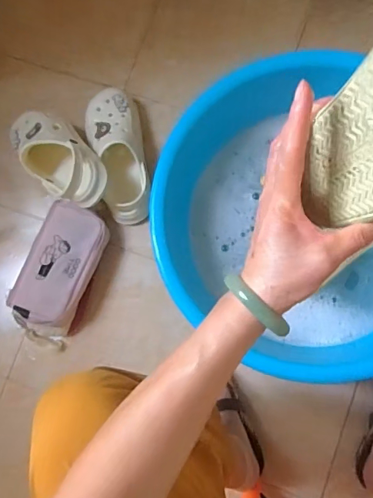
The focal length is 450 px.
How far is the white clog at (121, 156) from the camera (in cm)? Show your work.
Opposite edges: (108, 88), (127, 225)
Real size: about 25.8 cm
Apparent size = sqrt((127 - 108)^2 + (225 - 88)^2) = 138 px
Distance from the camera = focal length * real size / apparent size = 450 * 25.8 / 138 = 84.1 cm
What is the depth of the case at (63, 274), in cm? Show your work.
Opposite edges: (84, 208), (28, 335)
Real size: about 25.6 cm
Apparent size = sqrt((84 - 28)^2 + (335 - 208)^2) = 139 px
Distance from the camera = focal length * real size / apparent size = 450 * 25.6 / 139 = 82.9 cm
